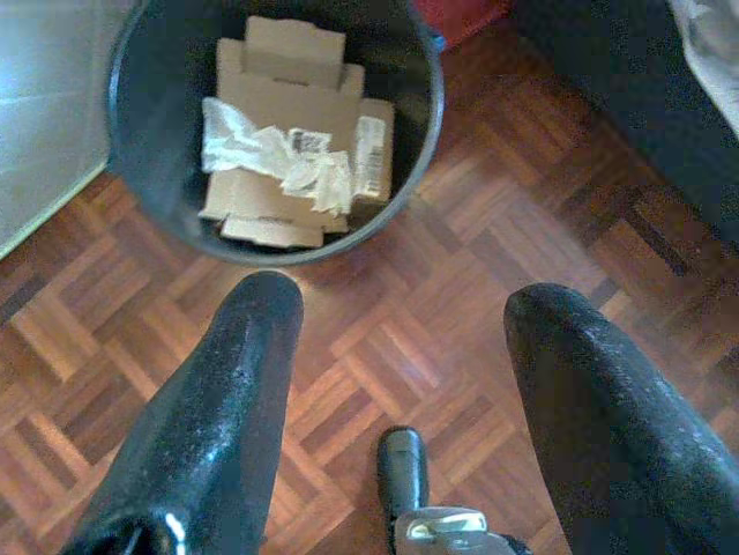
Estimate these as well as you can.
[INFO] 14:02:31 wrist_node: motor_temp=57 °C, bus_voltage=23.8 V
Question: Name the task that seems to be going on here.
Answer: Putting rubbish in a bin

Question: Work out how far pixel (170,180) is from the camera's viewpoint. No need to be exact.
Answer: 467 millimeters

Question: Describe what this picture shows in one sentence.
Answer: Two dark gripper fingers reach over a wooden parquet floor towards a dark round bin holding flattened cardboard and crumpled white scraps.

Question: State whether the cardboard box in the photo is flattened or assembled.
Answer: Flattened

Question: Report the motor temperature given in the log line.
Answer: The motor temperature is 57 °C.

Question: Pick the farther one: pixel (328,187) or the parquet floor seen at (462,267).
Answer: the parquet floor seen at (462,267)

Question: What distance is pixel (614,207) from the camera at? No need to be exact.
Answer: 680 millimeters

